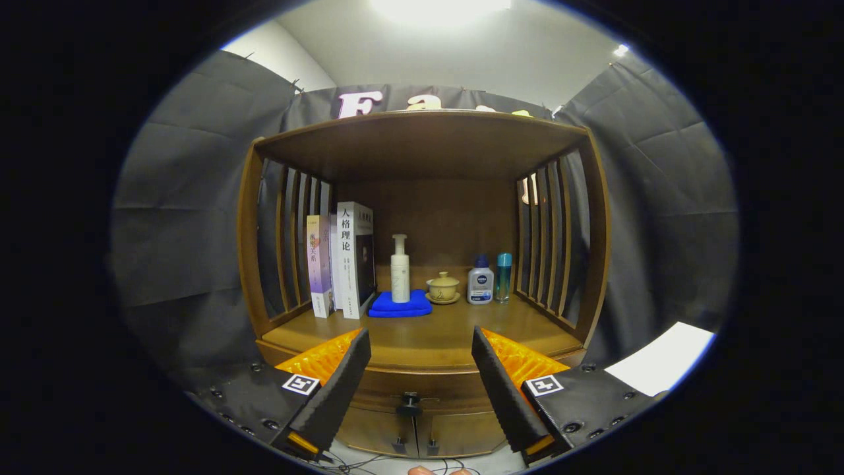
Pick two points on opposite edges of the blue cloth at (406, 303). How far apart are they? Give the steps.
Physical size ≈ 12.0 cm
Opposite edges: (372, 305), (429, 302)
Apparent size = √((429 − 372)² + (305 − 302)²) = 57 px
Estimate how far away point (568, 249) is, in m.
0.334
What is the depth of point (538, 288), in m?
0.427
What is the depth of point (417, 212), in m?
0.580
